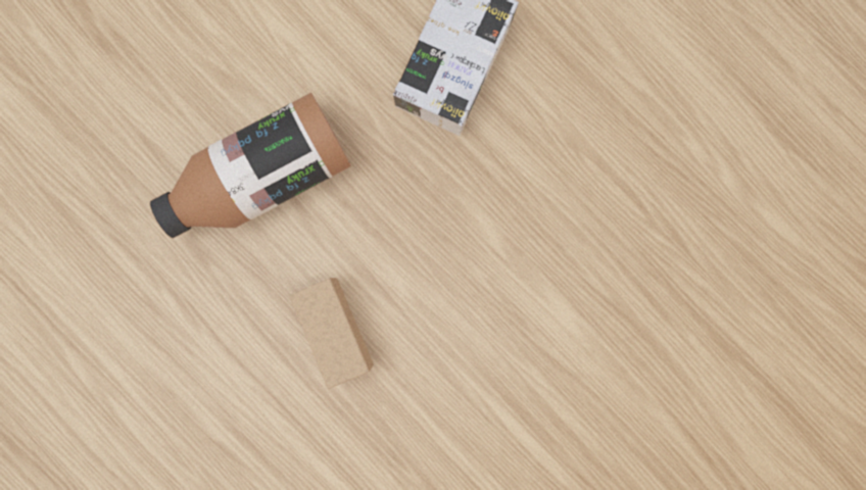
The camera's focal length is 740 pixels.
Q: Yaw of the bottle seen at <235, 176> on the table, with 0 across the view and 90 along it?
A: 28°
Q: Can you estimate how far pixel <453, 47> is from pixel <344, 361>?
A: 226 mm
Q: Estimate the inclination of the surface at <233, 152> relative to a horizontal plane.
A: 22°
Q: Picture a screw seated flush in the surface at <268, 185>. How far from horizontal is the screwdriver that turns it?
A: 50°
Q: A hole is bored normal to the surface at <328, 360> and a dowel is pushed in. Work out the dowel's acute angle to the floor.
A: 90°
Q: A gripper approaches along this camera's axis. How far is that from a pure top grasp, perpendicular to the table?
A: 3°
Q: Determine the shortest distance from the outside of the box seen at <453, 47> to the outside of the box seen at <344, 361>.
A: 132 mm
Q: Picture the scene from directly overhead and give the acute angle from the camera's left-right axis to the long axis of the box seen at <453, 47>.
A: 65°
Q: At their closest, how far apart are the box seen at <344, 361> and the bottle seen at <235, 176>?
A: 60 mm
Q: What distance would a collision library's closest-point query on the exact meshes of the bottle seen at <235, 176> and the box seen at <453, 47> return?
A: 49 mm
